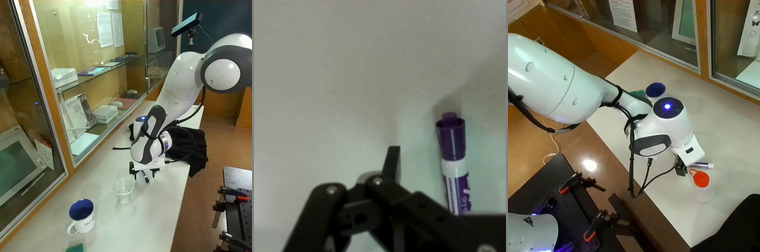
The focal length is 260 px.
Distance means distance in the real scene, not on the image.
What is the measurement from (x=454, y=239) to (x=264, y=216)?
17.6 cm

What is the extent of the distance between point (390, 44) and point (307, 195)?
0.122m

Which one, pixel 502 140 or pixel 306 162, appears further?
pixel 306 162

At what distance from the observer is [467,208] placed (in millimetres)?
163

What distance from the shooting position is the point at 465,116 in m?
0.162

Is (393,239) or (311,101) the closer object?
(393,239)

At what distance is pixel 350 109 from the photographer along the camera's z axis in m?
0.170

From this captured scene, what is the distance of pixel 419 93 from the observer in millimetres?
160

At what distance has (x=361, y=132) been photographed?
174mm

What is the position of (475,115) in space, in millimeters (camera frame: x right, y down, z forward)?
(62, -7, 161)

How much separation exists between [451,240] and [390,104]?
106 millimetres

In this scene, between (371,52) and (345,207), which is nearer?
(345,207)

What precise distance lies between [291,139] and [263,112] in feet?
0.079

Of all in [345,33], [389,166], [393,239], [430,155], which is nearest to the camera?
[393,239]

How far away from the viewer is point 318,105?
17.1 centimetres

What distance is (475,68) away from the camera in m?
0.151

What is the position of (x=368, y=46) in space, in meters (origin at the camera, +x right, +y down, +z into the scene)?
(-0.006, -0.047, 0.154)

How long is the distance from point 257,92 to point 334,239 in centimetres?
11.4

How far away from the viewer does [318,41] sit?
157mm

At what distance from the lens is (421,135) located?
170 millimetres

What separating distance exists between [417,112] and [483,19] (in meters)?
0.067

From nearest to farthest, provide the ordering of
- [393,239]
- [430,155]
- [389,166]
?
[393,239]
[389,166]
[430,155]

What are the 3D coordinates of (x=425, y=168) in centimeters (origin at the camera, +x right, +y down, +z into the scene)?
(3.2, 3.0, 17.8)
